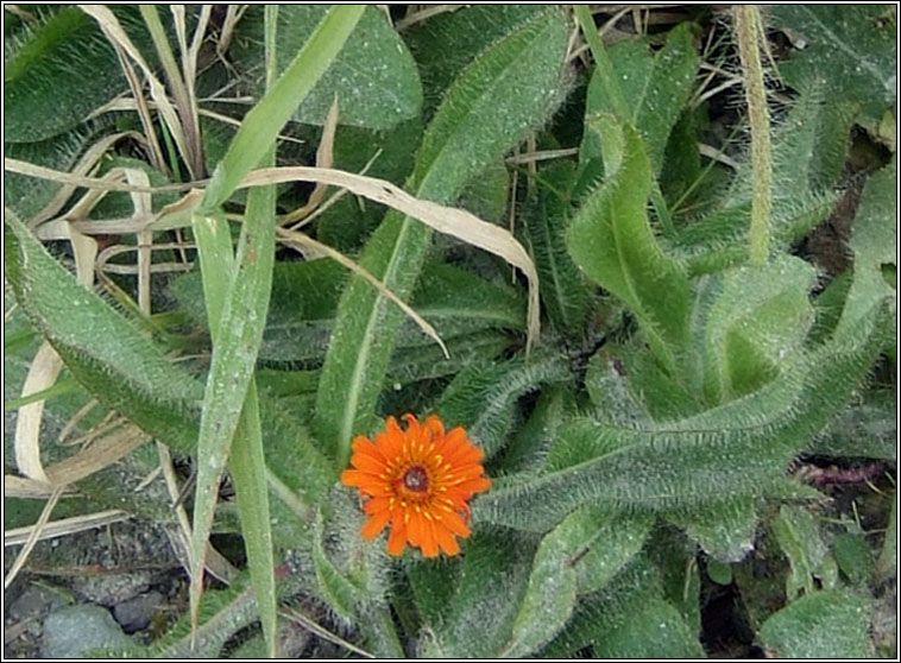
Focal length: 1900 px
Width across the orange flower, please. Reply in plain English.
Just about 23 mm.

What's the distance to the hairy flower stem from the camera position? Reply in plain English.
Depth: 250 mm.

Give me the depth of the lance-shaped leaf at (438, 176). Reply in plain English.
Depth: 291 mm.

